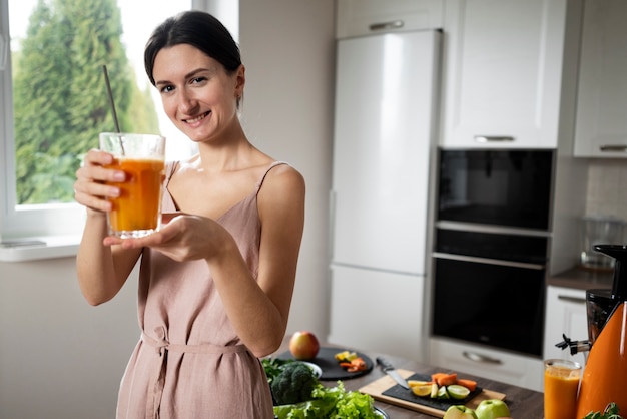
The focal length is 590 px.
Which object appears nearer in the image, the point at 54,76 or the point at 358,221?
the point at 54,76

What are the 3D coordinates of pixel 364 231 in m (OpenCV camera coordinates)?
(0.27, 0.12, 3.18)

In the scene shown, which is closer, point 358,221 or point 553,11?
point 553,11

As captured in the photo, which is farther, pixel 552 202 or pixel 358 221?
pixel 358 221

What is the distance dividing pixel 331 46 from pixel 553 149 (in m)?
1.33

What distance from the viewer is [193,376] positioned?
3.35 ft

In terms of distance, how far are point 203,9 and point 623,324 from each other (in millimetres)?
2260

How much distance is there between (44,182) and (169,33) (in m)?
1.43

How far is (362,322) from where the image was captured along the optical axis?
3.23 meters

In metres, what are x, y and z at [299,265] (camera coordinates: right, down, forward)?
(-0.07, 0.30, 3.18)

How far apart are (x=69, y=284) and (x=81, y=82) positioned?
2.57ft

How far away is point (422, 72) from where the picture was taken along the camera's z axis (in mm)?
2934

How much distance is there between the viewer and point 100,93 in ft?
7.74

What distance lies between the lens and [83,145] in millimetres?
2336

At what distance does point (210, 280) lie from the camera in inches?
40.2

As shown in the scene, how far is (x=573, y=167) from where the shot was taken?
2.88 meters

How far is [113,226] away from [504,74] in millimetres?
2358

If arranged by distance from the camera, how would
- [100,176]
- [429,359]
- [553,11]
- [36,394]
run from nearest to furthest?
[100,176], [36,394], [553,11], [429,359]

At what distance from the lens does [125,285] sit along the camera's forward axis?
2289 millimetres

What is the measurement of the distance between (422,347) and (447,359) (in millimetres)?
138

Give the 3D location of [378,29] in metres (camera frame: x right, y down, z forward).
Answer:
(0.34, -0.96, 3.13)

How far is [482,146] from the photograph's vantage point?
286 cm

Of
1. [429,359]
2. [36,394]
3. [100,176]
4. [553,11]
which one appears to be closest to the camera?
[100,176]
